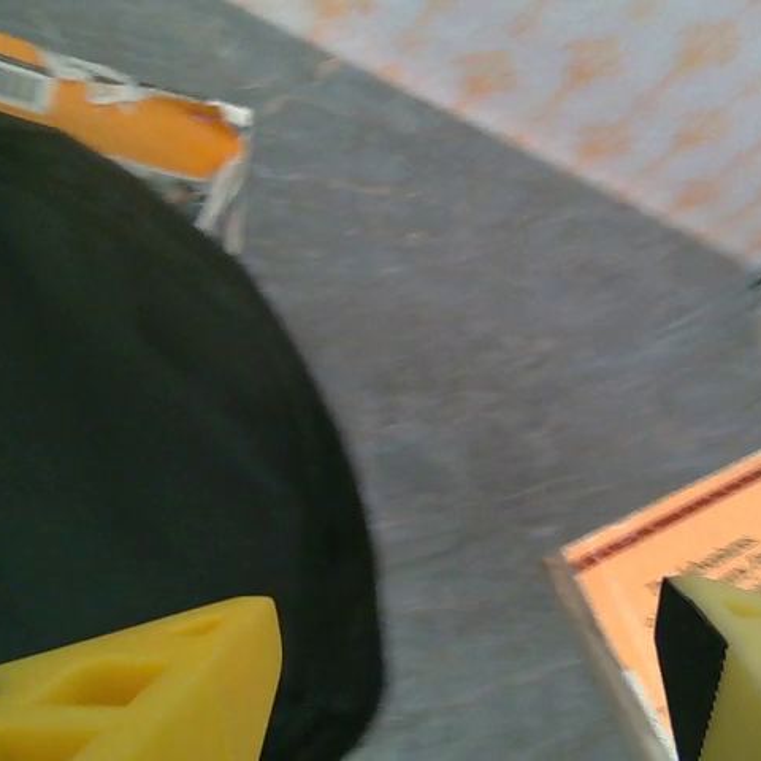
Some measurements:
Tool frame: the white paper barcode label at (10,83)'s up/down offset from the tool axis? -> Up 72 millimeters.
How big is the gap between the gripper tips and the orange book at (742,527)? -> 174 millimeters.
Is the white paper barcode label at (10,83) found on the right side of the jaws from the camera's view? -> Nope.
